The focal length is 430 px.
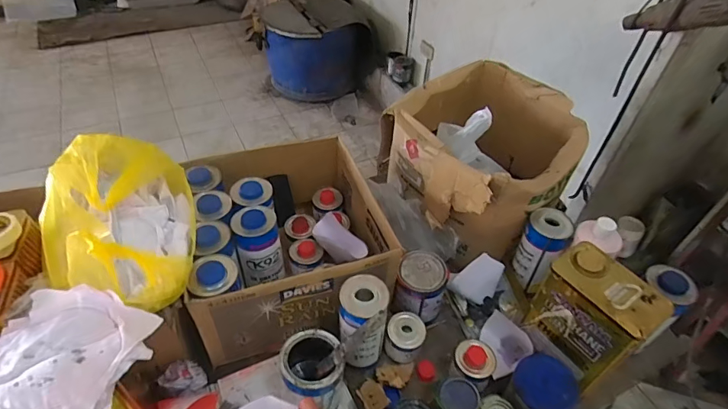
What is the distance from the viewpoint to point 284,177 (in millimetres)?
986

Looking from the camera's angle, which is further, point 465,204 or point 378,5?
point 378,5

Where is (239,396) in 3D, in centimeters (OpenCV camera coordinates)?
(-22.1, 34.2, 76.5)

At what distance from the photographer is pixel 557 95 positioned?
970 millimetres

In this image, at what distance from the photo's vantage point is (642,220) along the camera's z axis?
63.82 inches

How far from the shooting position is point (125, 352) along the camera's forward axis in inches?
21.68

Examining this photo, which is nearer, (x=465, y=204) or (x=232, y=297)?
(x=232, y=297)

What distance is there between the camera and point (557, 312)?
2.407 ft

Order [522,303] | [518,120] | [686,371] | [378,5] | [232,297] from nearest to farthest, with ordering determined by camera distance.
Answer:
[232,297] < [522,303] < [518,120] < [686,371] < [378,5]

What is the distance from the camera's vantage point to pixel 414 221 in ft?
3.114

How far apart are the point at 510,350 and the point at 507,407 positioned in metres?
0.160

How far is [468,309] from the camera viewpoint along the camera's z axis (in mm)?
912

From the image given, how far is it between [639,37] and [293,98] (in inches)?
79.26

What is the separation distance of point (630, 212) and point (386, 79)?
154.8 cm

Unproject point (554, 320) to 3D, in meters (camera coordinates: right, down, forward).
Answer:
(0.332, 0.203, 0.747)

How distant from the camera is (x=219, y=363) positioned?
0.804 meters

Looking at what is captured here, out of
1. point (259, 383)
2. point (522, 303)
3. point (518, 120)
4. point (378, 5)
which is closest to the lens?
point (259, 383)

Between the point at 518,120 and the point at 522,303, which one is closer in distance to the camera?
the point at 522,303

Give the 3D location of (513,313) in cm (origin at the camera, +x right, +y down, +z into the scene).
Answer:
(31.4, 23.0, 90.3)

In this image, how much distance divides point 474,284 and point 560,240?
192mm

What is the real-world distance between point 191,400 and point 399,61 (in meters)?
2.202

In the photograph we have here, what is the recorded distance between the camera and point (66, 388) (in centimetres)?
50.4

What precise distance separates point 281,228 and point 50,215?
0.423m
